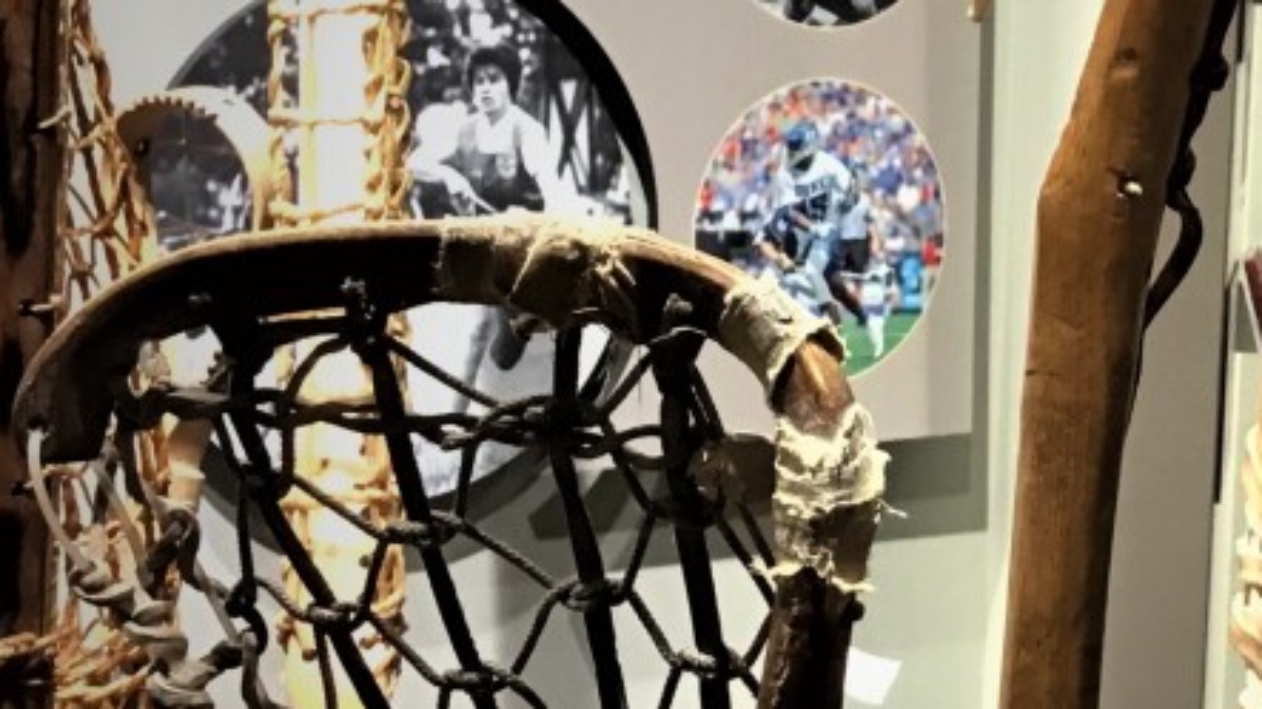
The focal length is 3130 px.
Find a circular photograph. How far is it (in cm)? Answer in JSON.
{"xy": [460, 158], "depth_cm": 135.7}
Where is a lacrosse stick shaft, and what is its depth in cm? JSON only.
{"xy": [1098, 365], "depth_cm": 102.3}
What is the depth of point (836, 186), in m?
1.48
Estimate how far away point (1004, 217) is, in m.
1.54
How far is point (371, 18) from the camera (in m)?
1.25
